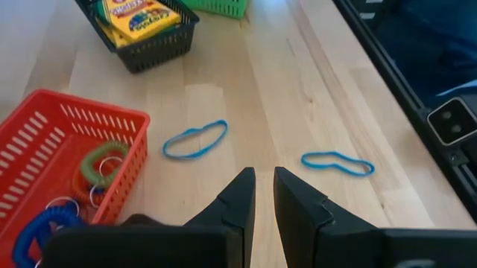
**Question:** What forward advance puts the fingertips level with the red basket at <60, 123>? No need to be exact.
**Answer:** approx. 13 cm

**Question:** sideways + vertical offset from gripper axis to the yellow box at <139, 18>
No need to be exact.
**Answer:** 14 cm to the left, 9 cm up

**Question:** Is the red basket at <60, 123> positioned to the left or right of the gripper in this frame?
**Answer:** left

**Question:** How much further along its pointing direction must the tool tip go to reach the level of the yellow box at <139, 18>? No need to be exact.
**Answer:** approx. 23 cm

